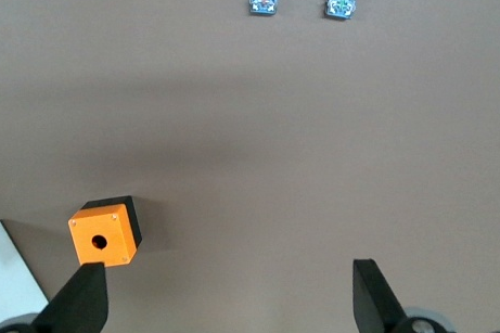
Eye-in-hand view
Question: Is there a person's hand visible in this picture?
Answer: No, there isn't.

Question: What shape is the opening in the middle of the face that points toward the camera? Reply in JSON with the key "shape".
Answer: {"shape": "round"}

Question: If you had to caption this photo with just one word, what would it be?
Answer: Robotics

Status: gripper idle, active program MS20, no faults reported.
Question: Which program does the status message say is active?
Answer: The active program is MS20.

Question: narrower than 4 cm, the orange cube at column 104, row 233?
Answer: no

